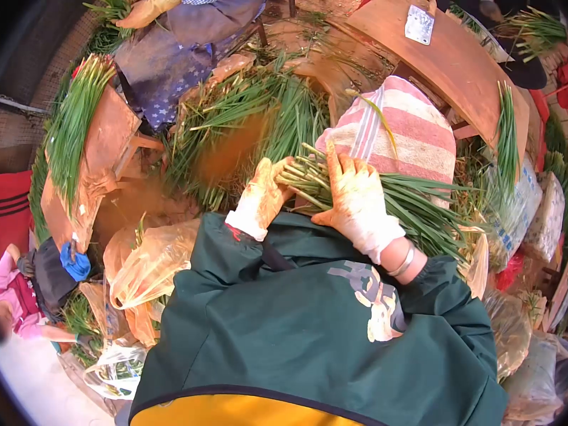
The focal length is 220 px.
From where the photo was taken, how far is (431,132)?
31.2cm

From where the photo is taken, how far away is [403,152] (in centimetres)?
33.1

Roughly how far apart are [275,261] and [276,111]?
1.692ft

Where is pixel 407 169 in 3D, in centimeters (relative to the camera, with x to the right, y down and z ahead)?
(21.9, -7.7, 33.6)

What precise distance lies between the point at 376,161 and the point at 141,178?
3.118 feet

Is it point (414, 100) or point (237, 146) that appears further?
point (237, 146)

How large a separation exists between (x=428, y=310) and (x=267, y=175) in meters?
0.308

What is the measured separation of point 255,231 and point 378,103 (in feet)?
1.023

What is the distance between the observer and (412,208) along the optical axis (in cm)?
33.1

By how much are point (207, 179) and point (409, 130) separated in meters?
0.661

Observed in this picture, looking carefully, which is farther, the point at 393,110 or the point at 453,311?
the point at 393,110

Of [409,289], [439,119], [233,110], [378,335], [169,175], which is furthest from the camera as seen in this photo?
[169,175]

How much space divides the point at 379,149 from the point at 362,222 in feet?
0.483

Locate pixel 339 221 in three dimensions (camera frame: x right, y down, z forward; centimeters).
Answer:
(8.0, 1.2, 31.1)

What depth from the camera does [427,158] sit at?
1.063 ft

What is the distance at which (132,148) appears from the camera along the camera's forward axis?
61.3 centimetres

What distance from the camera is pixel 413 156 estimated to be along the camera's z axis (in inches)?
12.97

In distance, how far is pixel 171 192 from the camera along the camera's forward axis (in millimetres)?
817

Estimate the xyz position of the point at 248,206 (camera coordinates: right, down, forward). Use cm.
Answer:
(-5.2, -0.9, 31.2)

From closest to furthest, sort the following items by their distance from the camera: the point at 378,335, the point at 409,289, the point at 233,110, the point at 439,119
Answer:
the point at 378,335 < the point at 409,289 < the point at 439,119 < the point at 233,110

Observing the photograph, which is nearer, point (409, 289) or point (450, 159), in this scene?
point (409, 289)

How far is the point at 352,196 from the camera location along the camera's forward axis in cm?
29.4

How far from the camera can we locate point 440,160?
31.7 cm
